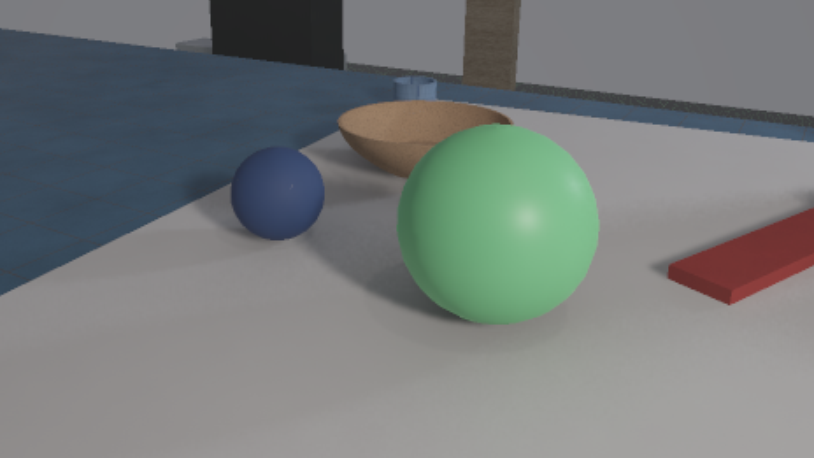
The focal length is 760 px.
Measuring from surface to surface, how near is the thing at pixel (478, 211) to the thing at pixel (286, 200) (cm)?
5.2
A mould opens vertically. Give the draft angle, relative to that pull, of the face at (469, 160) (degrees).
54
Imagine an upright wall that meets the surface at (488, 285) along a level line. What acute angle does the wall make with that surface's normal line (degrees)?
77
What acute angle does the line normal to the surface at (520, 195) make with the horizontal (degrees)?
39
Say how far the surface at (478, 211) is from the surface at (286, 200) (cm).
10.2
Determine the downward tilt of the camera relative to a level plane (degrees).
23
